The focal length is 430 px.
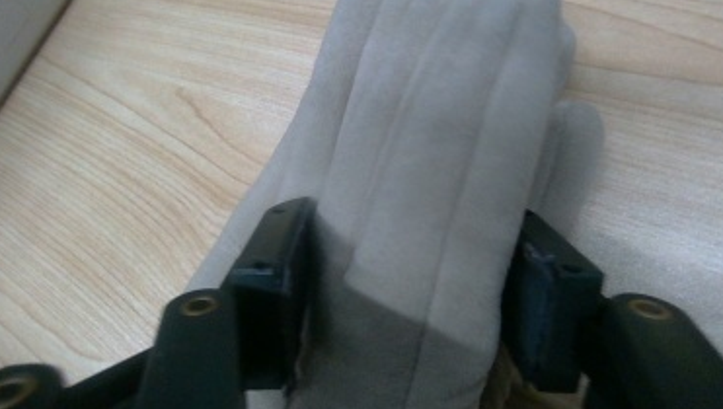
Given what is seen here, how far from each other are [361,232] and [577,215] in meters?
0.052

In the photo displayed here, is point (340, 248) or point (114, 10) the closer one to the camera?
point (340, 248)

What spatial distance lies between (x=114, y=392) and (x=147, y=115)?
0.132m

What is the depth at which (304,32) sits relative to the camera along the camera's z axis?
0.515ft

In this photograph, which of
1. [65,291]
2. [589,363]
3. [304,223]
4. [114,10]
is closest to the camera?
[589,363]

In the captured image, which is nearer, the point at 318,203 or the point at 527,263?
the point at 527,263

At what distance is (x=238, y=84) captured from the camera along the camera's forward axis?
0.516 ft

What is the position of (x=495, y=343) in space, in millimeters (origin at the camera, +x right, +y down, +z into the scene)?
(26, 27, 81)

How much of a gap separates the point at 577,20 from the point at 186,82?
0.455 feet

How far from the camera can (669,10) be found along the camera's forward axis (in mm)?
121

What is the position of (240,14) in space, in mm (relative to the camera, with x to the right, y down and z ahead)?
(-48, -76, 169)

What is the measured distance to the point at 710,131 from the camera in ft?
0.356

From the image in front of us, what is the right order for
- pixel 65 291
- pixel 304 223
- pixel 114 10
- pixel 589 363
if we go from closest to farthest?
pixel 589 363, pixel 304 223, pixel 65 291, pixel 114 10

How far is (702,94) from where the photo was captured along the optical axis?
112 mm

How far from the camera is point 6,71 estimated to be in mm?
189

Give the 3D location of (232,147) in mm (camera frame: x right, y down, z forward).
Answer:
(-45, -20, 149)

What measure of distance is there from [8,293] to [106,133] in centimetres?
7.1

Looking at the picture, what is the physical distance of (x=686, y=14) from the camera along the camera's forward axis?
0.120 meters

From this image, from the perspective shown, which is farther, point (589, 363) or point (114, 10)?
point (114, 10)

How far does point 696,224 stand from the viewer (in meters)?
0.102

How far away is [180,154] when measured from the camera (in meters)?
0.155

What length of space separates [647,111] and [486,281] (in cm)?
7.4

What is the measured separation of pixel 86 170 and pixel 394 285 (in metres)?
0.146
